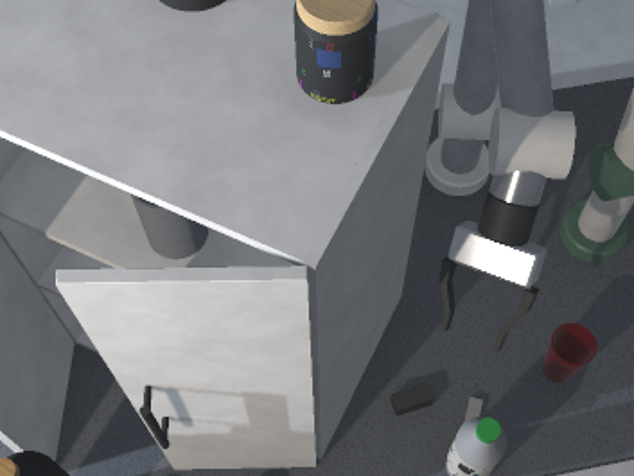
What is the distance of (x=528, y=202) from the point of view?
3.556 feet

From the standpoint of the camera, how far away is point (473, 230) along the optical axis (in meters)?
1.130

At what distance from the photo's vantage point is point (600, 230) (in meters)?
1.363

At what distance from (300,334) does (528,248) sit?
409mm

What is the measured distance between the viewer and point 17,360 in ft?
3.652

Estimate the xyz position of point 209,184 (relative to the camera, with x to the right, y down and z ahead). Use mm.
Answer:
(-91, -45, 764)

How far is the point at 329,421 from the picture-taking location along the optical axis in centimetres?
118.5

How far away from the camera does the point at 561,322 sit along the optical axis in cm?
136.3

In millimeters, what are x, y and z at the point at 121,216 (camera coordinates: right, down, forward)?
(-214, -23, 982)

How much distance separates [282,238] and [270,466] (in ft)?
1.990

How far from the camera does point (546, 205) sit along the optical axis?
1464 mm

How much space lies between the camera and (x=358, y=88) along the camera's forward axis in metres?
0.786

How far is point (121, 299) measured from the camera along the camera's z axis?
74.6cm

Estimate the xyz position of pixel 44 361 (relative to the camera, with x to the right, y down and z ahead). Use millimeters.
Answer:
(-373, 170, 1215)
